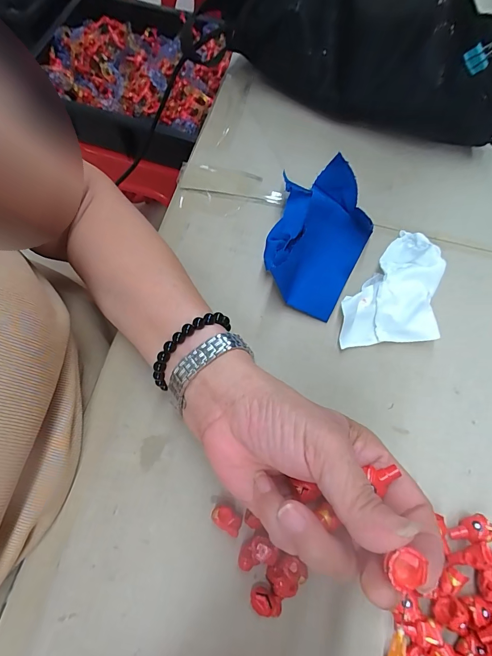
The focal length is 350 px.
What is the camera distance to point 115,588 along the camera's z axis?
21.7 cm

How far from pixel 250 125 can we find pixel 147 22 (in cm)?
54.5

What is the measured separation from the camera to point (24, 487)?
216 mm

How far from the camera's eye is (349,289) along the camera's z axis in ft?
0.961

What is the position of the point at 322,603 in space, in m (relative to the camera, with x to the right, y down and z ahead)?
(0.047, 0.171, 0.211)

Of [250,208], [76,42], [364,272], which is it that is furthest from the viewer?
[76,42]

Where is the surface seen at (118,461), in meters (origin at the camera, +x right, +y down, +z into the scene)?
(-0.093, 0.098, 0.248)

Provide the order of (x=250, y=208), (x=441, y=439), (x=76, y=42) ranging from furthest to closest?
1. (x=76, y=42)
2. (x=250, y=208)
3. (x=441, y=439)

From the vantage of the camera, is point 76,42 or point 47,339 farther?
point 76,42

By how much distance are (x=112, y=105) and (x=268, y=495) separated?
2.300 ft

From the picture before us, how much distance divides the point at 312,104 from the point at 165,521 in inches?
16.29

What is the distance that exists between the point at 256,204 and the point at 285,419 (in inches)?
8.80

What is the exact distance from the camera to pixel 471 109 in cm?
34.7

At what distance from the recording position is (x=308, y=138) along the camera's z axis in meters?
0.366

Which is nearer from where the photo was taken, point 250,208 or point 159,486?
point 159,486

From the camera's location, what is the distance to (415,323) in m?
0.273

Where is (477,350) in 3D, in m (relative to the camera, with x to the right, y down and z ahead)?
(0.183, 0.019, 0.284)

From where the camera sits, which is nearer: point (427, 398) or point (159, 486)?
point (159, 486)

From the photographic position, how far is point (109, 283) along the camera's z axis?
26.0 cm

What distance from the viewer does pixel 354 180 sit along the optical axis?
30.2cm

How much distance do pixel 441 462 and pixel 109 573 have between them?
24.1 cm

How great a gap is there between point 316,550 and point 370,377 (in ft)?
0.473

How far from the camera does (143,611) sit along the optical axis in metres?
0.213
